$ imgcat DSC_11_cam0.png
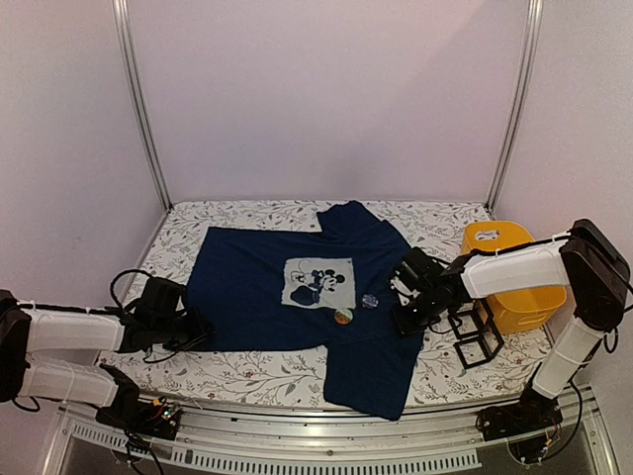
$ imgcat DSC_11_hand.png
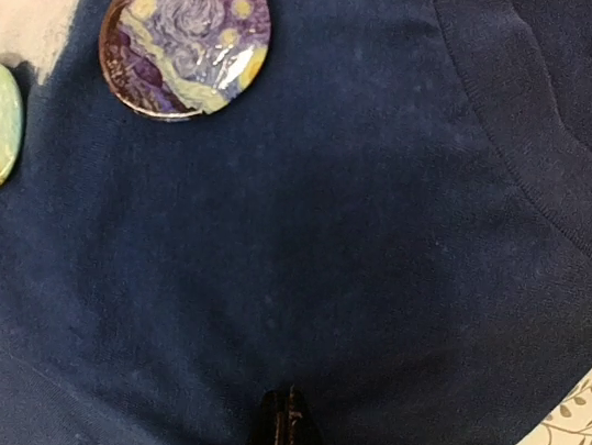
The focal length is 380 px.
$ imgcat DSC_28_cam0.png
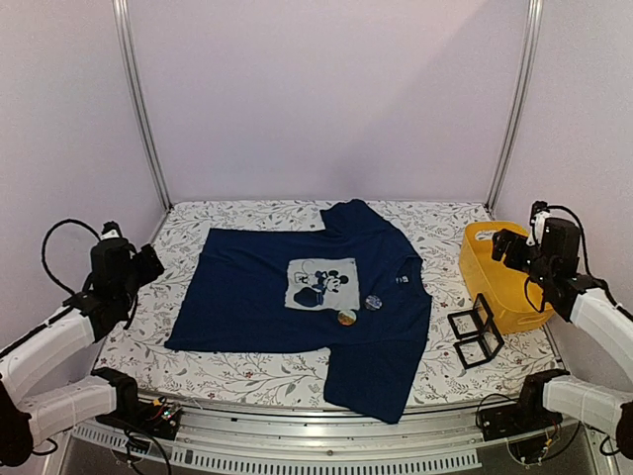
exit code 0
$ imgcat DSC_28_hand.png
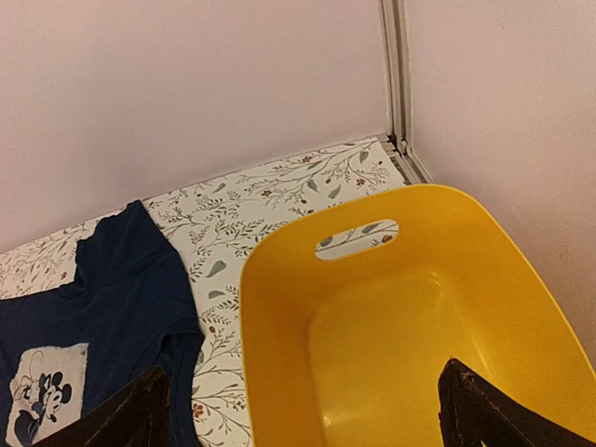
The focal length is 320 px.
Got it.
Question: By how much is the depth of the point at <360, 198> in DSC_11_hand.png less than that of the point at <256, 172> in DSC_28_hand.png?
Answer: 43.8 centimetres.

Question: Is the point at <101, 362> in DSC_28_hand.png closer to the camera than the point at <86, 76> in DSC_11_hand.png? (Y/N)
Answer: N.

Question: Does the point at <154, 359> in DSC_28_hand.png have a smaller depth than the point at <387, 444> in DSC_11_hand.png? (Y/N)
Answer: N.

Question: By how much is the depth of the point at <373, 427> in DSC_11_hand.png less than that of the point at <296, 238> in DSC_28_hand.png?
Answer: 18.6 centimetres.

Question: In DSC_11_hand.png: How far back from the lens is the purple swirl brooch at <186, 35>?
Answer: Approximately 8.0 centimetres.

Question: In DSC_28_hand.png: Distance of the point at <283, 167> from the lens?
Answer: Approximately 52.0 centimetres.

